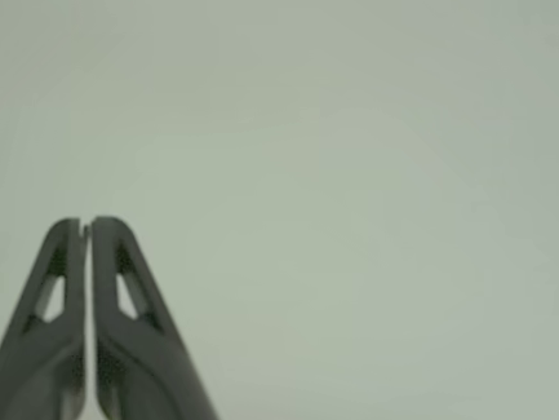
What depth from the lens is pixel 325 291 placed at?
0.770m

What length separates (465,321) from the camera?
2.755 feet

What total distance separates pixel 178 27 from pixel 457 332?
19.84 inches

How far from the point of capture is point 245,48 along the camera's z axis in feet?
1.972

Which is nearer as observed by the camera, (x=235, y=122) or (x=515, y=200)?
(x=235, y=122)

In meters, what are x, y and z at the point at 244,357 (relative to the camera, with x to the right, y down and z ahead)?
(-0.043, 0.178, 0.796)

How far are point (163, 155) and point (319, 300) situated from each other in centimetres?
26.3

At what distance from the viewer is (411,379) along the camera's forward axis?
2.867ft

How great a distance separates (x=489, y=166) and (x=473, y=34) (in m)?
0.145

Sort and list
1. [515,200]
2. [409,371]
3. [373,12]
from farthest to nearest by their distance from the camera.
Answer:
[409,371], [515,200], [373,12]

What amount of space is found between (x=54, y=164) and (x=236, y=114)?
18.6 centimetres

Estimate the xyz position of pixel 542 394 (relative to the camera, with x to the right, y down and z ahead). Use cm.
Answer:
(32.0, 23.3, 93.7)

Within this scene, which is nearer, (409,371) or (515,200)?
(515,200)

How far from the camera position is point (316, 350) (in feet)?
2.670

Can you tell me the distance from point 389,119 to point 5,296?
0.444 meters

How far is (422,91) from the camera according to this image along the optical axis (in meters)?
0.670

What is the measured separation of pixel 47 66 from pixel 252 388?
480 millimetres

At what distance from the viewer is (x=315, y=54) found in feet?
2.044

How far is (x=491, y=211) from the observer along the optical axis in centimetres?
76.3

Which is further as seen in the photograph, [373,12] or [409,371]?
[409,371]

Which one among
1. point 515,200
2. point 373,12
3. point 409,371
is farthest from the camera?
point 409,371

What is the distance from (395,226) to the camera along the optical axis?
0.746 meters

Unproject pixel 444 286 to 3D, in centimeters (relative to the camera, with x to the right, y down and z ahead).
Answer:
(17.7, 8.5, 80.6)
